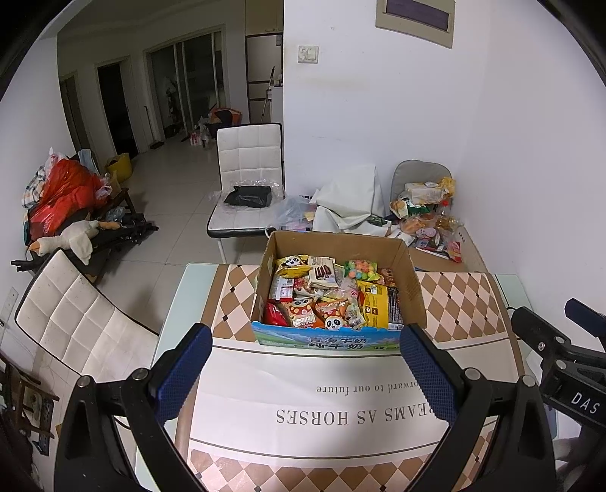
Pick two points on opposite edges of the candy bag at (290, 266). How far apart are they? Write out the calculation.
Actual size: about 7.3 cm
Endpoints: (276, 268), (308, 264)
Apparent size = sqrt((308 - 276)^2 + (268 - 264)^2) = 32 px
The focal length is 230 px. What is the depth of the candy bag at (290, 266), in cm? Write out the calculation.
Distance = focal length * actual size / apparent size = 230 * 7.3 / 32 = 52.5 cm
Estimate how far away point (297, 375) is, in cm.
43.0
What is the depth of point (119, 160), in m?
2.277
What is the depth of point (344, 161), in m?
1.124
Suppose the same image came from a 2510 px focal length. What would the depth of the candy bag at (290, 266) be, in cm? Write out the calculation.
Distance = focal length * actual size / apparent size = 2510 * 7.3 / 32 = 572.6 cm
